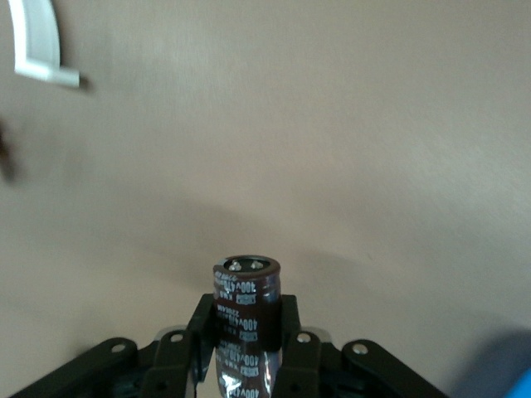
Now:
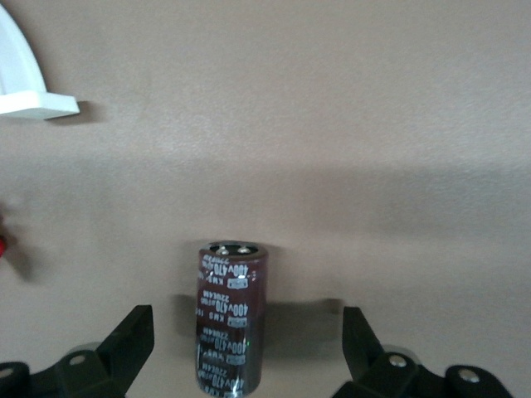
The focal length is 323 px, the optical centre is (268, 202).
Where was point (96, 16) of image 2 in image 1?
[110, 23]
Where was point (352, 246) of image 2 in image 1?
[231, 236]
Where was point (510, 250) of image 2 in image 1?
[323, 271]
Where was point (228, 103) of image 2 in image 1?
[181, 118]
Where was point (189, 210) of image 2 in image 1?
[135, 177]
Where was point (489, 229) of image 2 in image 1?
[315, 255]
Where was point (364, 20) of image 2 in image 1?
[283, 99]
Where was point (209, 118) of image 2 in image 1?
[166, 123]
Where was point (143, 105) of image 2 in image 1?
[124, 96]
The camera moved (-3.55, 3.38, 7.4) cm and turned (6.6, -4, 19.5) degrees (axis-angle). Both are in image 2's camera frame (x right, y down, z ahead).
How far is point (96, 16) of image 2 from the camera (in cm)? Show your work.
Same point in image 1: (110, 23)
Lens distortion: small
Without the rotation = (110, 23) rotated by (-6.6, 4, -19.5) degrees = (103, 127)
Disparity in y = 127 - 16 = 111 px
Pixels from centre = 127 - 202 = -75 px
Depth = (focal length * move down - pixels from centre * move ahead) / disparity = (323 * 3.38 - (-75) * 7.4) / 111 = (1091.74 - (-555)) / 111 = 1646.74 / 111 = 14.8 cm
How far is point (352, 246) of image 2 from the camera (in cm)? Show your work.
Same point in image 1: (231, 236)
Lens distortion: small
Without the rotation = (231, 236) rotated by (-6.6, 4, -19.5) degrees = (273, 280)
Disparity in x = 273 - 352 = -79 px
Pixels from centre = 273 - 268 = 5 px
Depth = (focal length * move right - pixels from centre * move ahead) / disparity = (323 * (-3.55) - 5 * 7.4) / (-79) = (-1146.65 - 37) / (-79) = -1183.65 / (-79) = 15.0 cm
